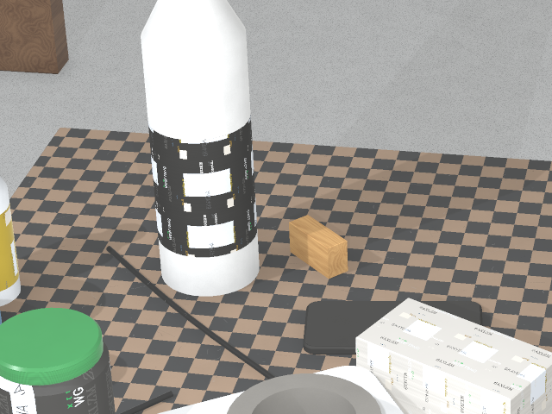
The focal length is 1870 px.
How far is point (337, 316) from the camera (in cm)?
159.1
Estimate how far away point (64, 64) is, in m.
3.919
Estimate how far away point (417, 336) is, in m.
1.433
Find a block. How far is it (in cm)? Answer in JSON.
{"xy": [318, 247], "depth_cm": 165.4}
